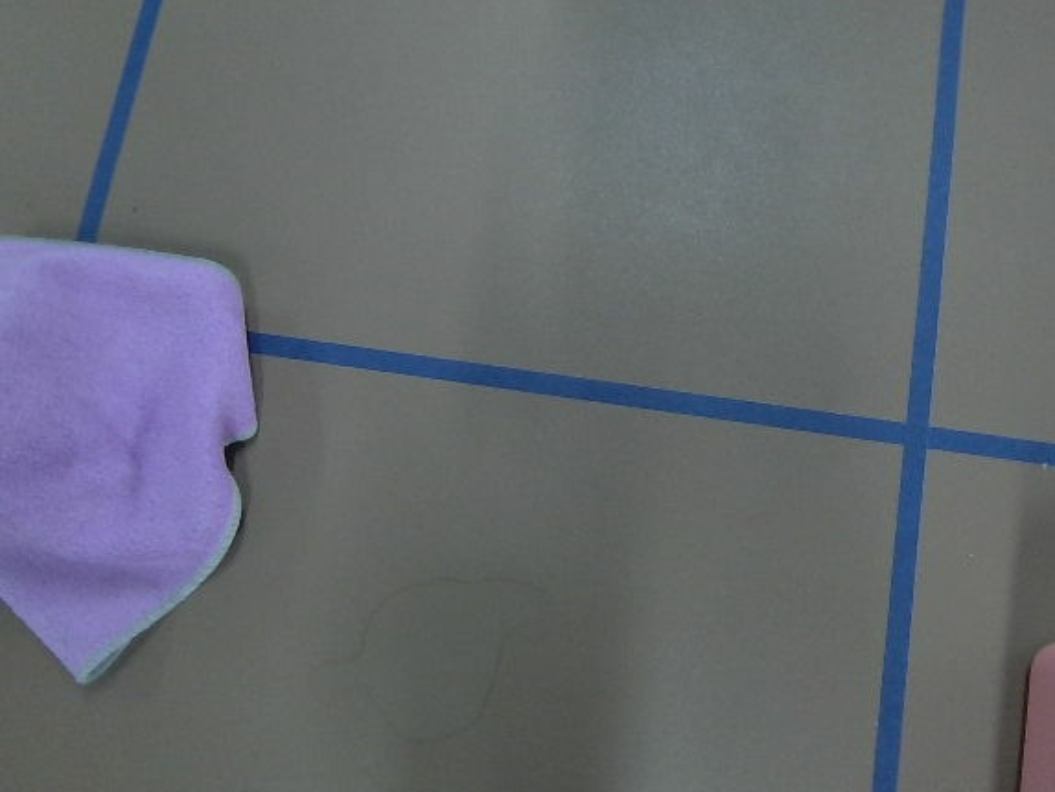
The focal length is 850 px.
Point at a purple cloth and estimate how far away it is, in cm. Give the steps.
Location: (124, 363)
Opposite edges: (127, 249), (127, 641)
Apparent span = 641 − 249 = 392 px
Physical span ≈ 17.0 cm
Depth = focal length × physical span / apparent span = 850 × 17.0 / 392 = 36.9 cm
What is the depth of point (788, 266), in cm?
39.4
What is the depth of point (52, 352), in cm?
34.1
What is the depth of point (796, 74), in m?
0.410
